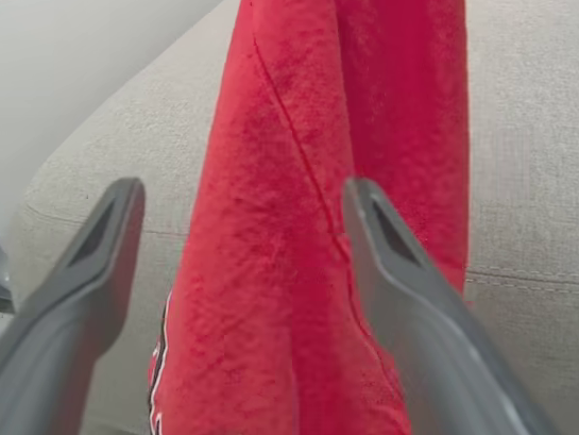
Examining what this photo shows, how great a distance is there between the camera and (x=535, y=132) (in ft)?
1.130

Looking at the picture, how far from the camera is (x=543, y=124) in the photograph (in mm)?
348

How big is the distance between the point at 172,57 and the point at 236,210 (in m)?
0.463

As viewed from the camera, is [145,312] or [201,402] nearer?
[201,402]

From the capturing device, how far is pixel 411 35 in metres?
0.157

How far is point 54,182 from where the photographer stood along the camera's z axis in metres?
0.417

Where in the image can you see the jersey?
(344, 55)

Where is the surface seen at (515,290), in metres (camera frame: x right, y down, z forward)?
(0.121, 0.039, 0.290)

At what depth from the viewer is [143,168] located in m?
0.391

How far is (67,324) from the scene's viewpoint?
7.2cm

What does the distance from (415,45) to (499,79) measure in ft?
0.886

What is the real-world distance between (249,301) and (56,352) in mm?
82

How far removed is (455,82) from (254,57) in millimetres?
64

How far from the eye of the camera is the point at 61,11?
776 mm

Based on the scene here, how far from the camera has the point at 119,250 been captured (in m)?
0.084

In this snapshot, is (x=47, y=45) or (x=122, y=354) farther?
(x=47, y=45)

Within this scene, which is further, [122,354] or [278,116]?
[122,354]

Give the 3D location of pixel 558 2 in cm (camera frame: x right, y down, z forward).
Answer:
(27.1, -21.7, 51.1)
